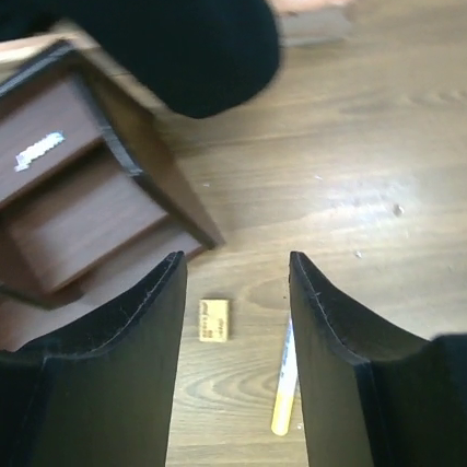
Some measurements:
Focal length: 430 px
Q: Is the black garment seen at (177, 10) less than 20 cm from where the fingers end? Return a boolean.
A: true
Q: Does the end effector need a leftward or rightward shift to align with the yellow marker seen at (287, 400)?
A: right
Q: How much further along its pointing direction must the tool tip go to reach the level of the yellow marker seen at (287, 400)?
A: 1.6 cm
